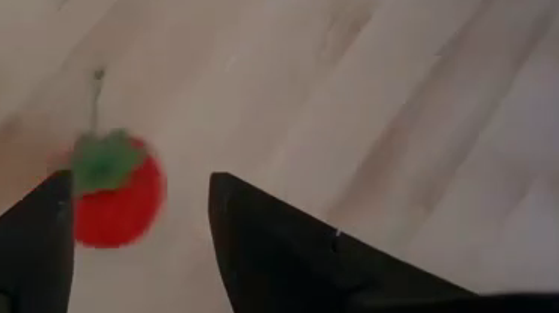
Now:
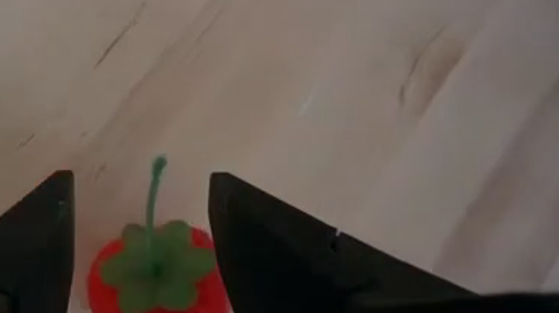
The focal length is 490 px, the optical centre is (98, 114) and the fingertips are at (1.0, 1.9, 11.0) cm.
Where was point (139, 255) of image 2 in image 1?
[88, 159]
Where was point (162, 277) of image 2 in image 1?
[106, 172]
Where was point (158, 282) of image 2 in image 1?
[103, 175]
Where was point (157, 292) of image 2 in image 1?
[101, 181]
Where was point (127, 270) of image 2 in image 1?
[79, 170]
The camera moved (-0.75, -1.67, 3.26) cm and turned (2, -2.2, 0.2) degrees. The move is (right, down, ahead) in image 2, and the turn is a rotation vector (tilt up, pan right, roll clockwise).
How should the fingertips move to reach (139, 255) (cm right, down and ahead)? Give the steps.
Match in image 1: (88, 159)
Lens distortion: small
With the camera's turn undone = (88, 159) rotated by (-2, 2.2, -0.2) degrees = (107, 176)
Parallax in y = 176 − 255 = -79 px
Pixels from centre = 176 − 114 = 62 px
Depth = (focal length × move down − pixels from centre × move ahead) ÷ parallax = (490 × (-1.67) − 62 × 3.26) ÷ (-79) = (-818.3 − 202.12) ÷ (-79) = -1020.42 ÷ (-79) = 12.9 cm
Right of the camera = (x − centre x) × depth ÷ focal length = (139 − 98) × 12.9 ÷ 490 = 1.1 cm
Down from the camera = (y − centre y) × depth ÷ focal length = (255 − 114) × 12.9 ÷ 490 = 3.7 cm
From the fingertips = (right, down, depth) − fingertips = (1.1, 3.7, 12.9) − (1.0, 1.9, 11.0) = (0.1, 1.8, 1.9) cm
If I closed now, would that point be between the fingertips? no
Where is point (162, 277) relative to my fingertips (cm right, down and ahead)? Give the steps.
Match in image 1: (106, 172)
Lens distortion: small
With the camera's turn undone = (106, 172) rotated by (-2, 2.2, -0.2) degrees = (125, 189)
Parallax in y = 189 − 277 = -88 px
Pixels from centre = 189 − 114 = 75 px
Depth = (focal length × move down − pixels from centre × move ahead) ÷ parallax = (490 × (-1.67) − 75 × 3.26) ÷ (-88) = (-818.3 − 244.5) ÷ (-88) = -1062.8 ÷ (-88) = 12.1 cm
Right of the camera = (x − centre x) × depth ÷ focal length = (162 − 98) × 12.1 ÷ 490 = 1.6 cm
Down from the camera = (y − centre y) × depth ÷ focal length = (277 − 114) × 12.1 ÷ 490 = 4.0 cm
From the fingertips = (right, down, depth) − fingertips = (1.6, 4.0, 12.1) − (1.0, 1.9, 11.0) = (0.6, 2.1, 1.1) cm
If I closed now, would that point be between the fingertips? no
